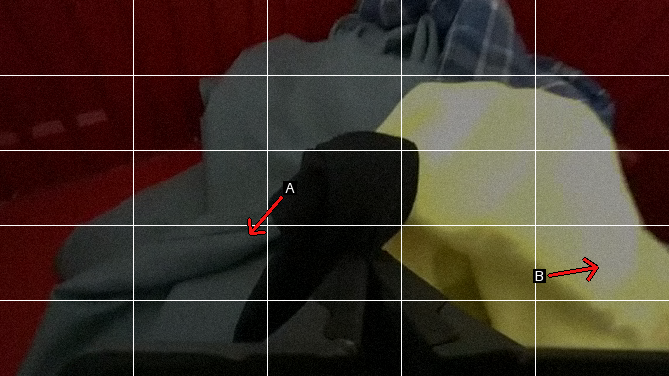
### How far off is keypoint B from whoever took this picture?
Roughly 14.5 centimeters from the viewpoint.

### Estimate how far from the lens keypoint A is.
20.8 centimeters or so.

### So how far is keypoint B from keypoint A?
It's about 15.9 centimeters.

